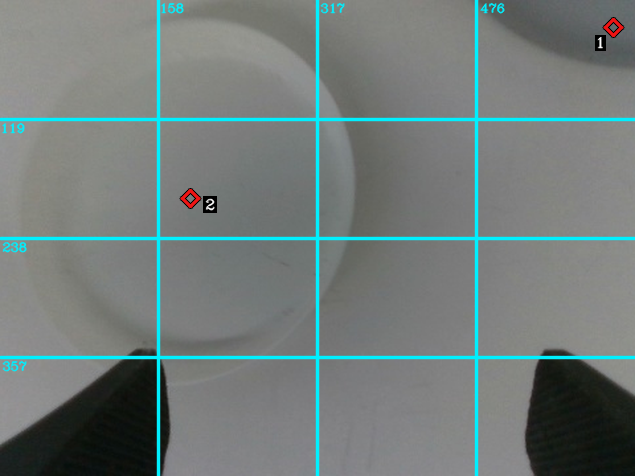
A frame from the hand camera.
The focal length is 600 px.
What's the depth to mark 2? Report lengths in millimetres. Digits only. 318
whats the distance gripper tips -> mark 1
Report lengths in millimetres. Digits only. 245
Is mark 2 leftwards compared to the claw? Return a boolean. True
